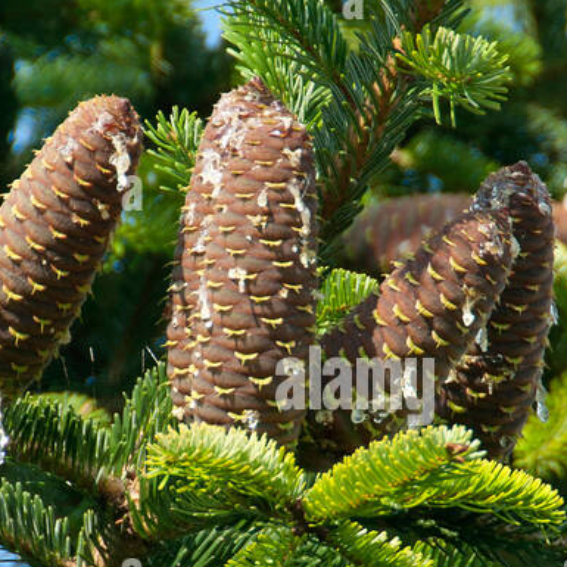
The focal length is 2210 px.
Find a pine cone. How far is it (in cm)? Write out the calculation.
Location: (243, 267)
Edges: (230, 423), (259, 78)
Span in pixels = sqrt((259 - 230)**2 + (423 - 78)**2) = 346 px
True span ~ 10.0 cm
Distance = focal length * true span / span in pixels = 2210 * 10.0 / 346 = 63.9 cm
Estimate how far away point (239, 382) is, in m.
0.636
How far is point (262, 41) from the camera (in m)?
0.716
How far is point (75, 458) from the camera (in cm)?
67.7
